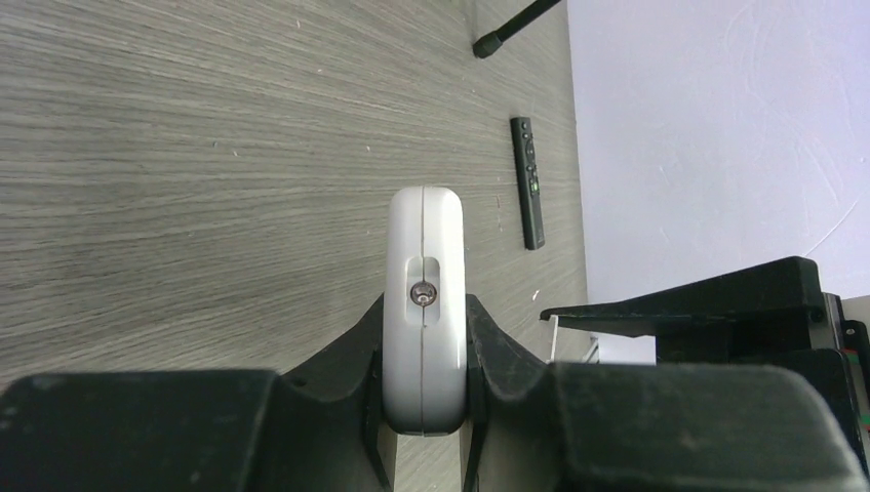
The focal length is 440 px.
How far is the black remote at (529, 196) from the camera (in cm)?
49.6
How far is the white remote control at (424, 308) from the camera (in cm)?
9.2
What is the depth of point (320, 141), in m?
0.243
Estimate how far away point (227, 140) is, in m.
0.194
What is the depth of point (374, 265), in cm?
27.9
